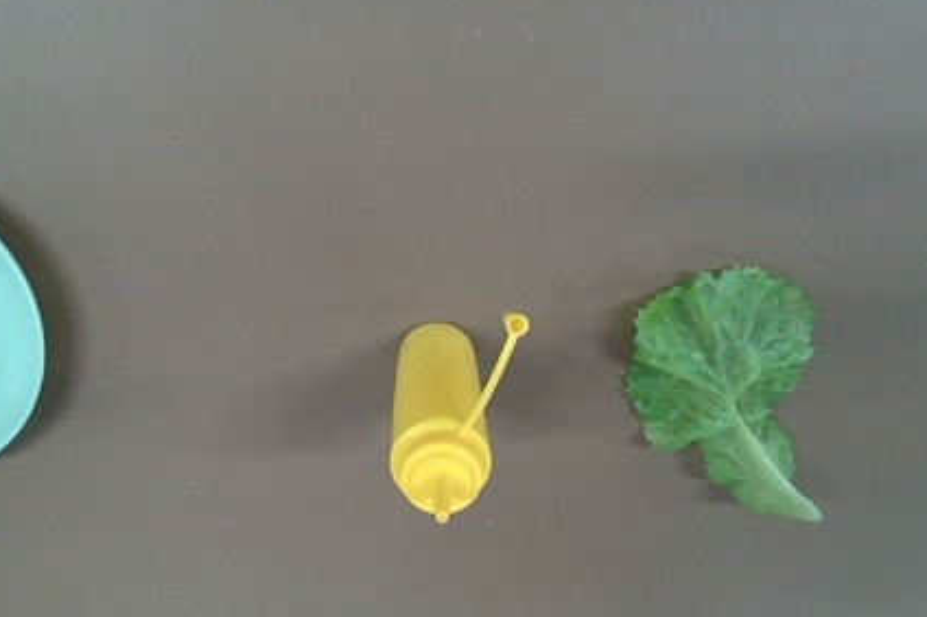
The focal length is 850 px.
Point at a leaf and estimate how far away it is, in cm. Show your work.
Pixel: (722, 379)
Edge pixels: (628, 399), (788, 394)
Size in pixels = sqrt((788 - 628)**2 + (399 - 394)**2) = 160 px
Actual size ~ 9.6 cm
Distance from the camera = focal length * actual size / size in pixels = 850 * 9.6 / 160 = 51.0 cm
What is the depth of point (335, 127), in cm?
47.6
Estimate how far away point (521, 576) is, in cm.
58.3
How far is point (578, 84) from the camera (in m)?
0.466
